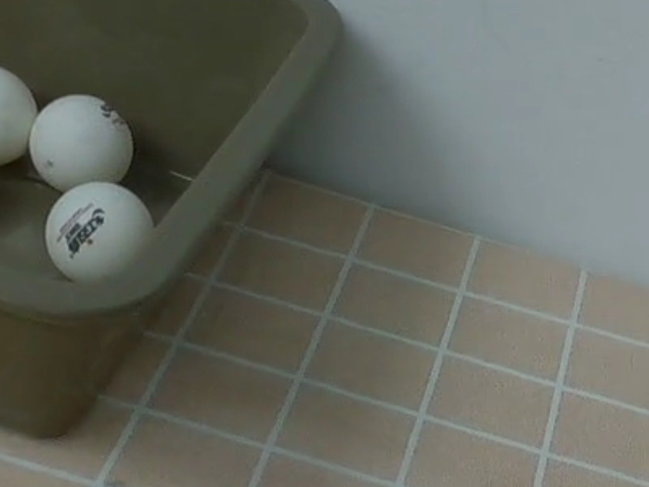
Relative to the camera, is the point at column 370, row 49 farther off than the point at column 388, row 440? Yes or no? yes
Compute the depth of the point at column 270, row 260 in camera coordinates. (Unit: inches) 24 inches
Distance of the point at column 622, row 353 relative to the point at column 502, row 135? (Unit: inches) 4 inches
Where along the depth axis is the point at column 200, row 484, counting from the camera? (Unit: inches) 20 inches
